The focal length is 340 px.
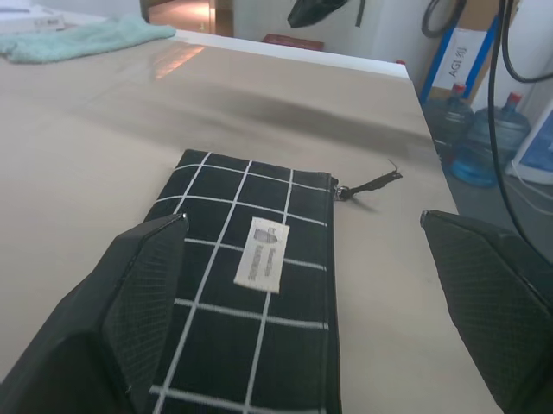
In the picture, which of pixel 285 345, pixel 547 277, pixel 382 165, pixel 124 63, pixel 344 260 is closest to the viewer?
pixel 547 277

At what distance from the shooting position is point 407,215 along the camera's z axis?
27.0cm

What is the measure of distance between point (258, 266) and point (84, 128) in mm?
250

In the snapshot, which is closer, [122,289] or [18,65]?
[122,289]

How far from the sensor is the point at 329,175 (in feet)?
0.894

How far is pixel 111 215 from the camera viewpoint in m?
0.236

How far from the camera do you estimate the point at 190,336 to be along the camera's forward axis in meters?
0.152

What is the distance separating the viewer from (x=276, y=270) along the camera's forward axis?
188 mm

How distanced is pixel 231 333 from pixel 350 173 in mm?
199

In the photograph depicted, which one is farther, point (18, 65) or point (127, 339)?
point (18, 65)

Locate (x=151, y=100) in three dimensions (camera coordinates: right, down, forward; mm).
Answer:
(-144, -124, 392)

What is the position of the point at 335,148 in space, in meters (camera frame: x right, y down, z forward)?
(0.061, -0.059, 0.346)

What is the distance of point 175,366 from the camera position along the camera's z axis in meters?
0.141

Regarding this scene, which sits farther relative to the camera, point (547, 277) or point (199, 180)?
point (199, 180)

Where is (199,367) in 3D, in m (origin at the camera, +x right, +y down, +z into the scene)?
(-0.032, 0.068, 0.142)

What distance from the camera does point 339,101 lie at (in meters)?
0.457

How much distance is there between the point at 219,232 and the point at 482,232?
15.3cm

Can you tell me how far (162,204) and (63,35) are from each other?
1.493 feet

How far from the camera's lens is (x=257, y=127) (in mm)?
367

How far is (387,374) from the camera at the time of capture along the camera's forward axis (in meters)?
0.166

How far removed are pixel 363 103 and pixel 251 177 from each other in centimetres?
27.7

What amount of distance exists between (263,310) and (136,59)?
48.0cm

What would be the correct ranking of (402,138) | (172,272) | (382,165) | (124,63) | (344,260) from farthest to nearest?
(124,63) > (402,138) > (382,165) > (344,260) > (172,272)
